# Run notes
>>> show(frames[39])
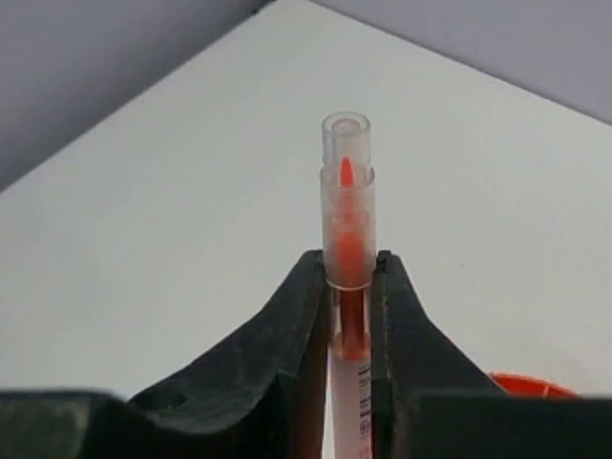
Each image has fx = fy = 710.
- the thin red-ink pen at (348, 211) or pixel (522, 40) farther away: pixel (522, 40)
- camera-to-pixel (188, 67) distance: 0.724 metres
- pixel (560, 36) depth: 0.508 metres
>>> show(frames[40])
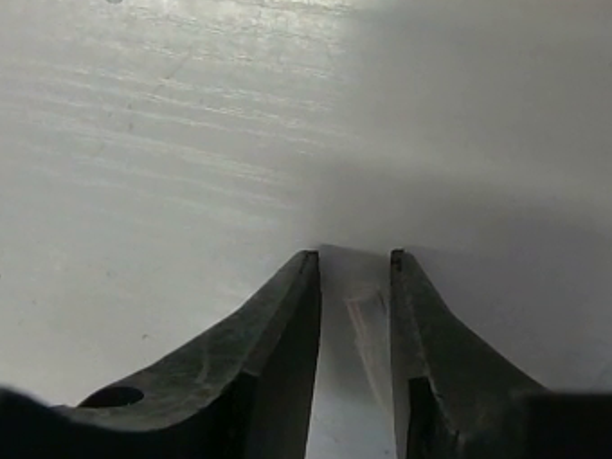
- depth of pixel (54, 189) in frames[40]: 0.156 metres
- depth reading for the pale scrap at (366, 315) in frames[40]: 0.153 metres
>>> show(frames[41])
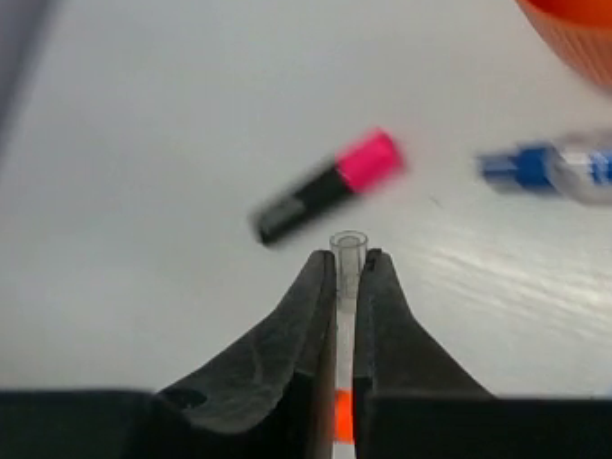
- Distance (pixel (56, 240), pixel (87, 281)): 0.055 metres
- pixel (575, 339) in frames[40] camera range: 0.148 metres
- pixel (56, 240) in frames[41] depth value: 0.580 metres
